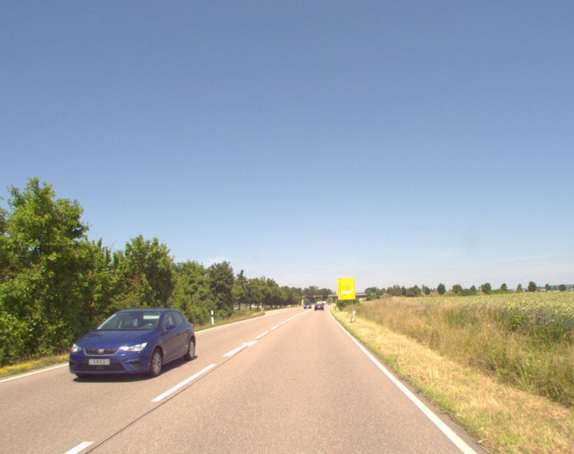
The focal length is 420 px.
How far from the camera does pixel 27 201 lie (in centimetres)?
1482

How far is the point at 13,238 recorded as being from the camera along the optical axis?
45.2 ft

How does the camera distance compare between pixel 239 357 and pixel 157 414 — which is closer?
pixel 157 414

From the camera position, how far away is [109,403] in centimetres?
626

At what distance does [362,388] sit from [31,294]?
11762mm

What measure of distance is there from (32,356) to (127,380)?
6.61 metres

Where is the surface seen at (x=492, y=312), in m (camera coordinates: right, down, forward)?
(6.72, 2.74, 13.24)

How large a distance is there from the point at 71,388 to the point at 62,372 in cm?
241

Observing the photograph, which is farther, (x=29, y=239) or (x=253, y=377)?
(x=29, y=239)

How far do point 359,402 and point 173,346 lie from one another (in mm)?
5344

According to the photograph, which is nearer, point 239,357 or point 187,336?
point 187,336

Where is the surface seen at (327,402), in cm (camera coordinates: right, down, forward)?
(61, 259, 597)

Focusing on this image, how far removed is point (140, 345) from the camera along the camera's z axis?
937cm

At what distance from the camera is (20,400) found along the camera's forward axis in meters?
6.65

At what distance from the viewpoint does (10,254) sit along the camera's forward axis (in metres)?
14.0

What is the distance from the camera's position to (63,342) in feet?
47.1

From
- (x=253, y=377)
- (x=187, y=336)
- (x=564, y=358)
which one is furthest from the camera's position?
(x=187, y=336)

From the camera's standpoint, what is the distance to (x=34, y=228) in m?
14.3

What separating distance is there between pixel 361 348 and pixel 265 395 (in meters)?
7.43

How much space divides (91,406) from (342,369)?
16.8ft

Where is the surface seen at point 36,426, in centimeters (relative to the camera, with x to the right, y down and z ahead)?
(-321, 252, 516)

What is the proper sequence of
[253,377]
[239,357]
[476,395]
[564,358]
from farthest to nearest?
[239,357] → [253,377] → [564,358] → [476,395]

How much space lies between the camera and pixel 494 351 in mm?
9149
